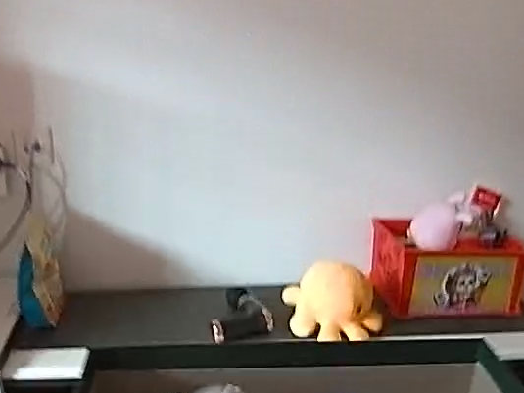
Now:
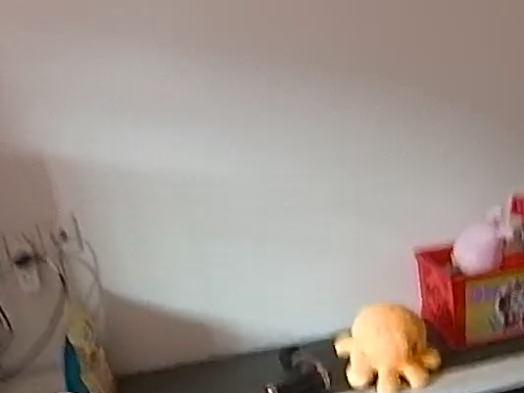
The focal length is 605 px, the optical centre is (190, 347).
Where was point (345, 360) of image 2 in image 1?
[290, 308]
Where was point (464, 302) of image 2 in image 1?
[413, 274]
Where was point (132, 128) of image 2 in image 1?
[123, 54]
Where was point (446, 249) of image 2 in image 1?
[404, 222]
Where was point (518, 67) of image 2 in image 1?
[507, 67]
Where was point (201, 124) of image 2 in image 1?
[190, 62]
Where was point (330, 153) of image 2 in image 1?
[310, 111]
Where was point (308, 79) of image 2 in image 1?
[302, 38]
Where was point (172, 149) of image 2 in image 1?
[158, 80]
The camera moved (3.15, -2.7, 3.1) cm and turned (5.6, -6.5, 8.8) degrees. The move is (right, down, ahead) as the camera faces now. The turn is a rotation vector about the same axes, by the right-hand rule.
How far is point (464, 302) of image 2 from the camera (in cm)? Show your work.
Same point in image 1: (413, 274)
Lens distortion: too large to triangulate
Depth: about 111.5 cm
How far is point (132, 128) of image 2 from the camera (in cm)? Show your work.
Same point in image 1: (123, 54)
Lens distortion: too large to triangulate
Depth: about 119.7 cm
